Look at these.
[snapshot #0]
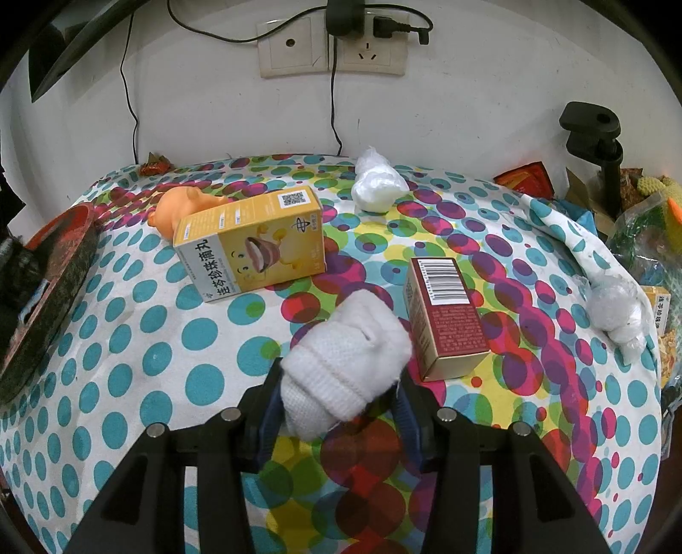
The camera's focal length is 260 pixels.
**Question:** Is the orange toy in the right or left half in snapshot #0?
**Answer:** Left.

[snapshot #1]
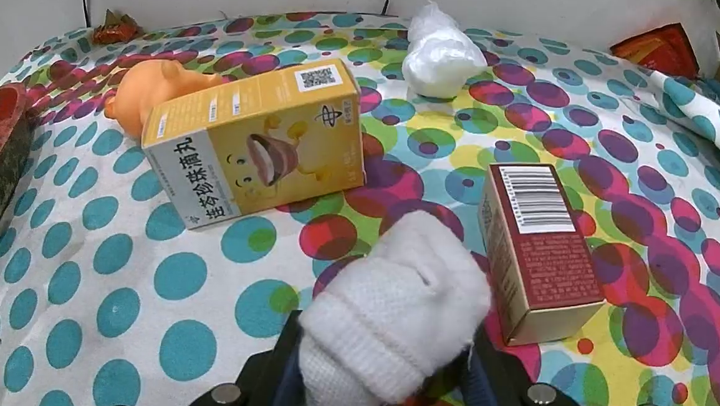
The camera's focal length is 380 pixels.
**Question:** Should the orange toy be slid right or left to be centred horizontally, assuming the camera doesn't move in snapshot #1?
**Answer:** Right.

